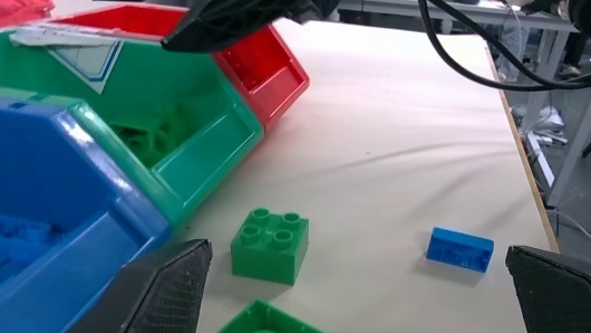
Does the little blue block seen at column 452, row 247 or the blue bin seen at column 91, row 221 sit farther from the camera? little blue block
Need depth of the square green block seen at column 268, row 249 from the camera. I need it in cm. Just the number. 20.7
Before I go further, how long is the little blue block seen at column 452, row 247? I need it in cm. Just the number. 3.2
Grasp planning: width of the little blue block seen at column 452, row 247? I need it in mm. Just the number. 17
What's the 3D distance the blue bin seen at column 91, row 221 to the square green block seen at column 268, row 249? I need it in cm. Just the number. 7.5
